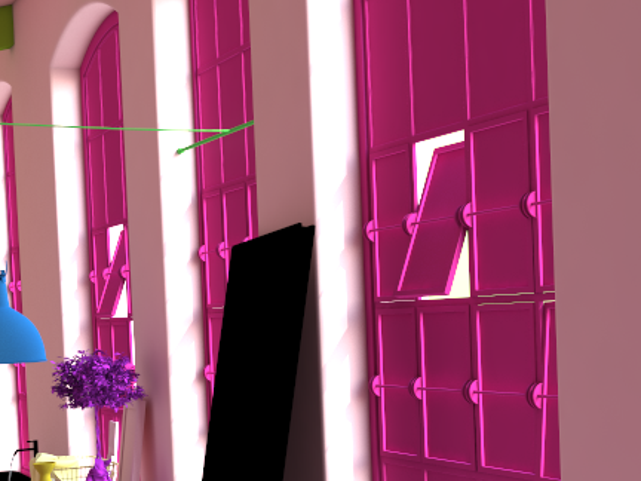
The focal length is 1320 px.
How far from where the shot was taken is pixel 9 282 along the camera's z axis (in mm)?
10587

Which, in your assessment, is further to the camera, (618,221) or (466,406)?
(466,406)

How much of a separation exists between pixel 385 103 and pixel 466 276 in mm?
7159

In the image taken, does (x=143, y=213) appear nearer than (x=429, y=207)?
No

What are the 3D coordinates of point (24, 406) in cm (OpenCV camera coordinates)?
(-236, 132, 1040)

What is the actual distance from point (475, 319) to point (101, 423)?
15.0 ft

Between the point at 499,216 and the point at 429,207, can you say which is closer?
the point at 499,216

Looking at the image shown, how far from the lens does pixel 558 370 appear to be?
358cm

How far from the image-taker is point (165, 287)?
6568 millimetres

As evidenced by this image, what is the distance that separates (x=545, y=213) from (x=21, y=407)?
24.0 feet

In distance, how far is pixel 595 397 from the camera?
3430 mm

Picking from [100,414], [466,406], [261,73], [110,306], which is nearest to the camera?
[466,406]

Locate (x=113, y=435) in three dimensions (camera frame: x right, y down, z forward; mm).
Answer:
(-1285, 1208, 8083)

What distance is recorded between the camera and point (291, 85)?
5.14 m

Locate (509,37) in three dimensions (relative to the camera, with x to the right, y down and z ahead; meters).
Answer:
(0.59, -0.62, 4.19)

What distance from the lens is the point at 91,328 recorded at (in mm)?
8478

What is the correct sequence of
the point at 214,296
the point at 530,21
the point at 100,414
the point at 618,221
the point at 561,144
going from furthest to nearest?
the point at 100,414 > the point at 214,296 > the point at 530,21 > the point at 561,144 > the point at 618,221

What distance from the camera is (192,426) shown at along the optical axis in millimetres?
6570

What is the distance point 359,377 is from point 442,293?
0.79m

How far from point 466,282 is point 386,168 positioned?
23.5 feet

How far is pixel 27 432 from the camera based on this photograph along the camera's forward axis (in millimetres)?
10328

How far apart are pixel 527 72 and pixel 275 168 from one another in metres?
1.47

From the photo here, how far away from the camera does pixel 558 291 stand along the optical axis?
3.58 meters
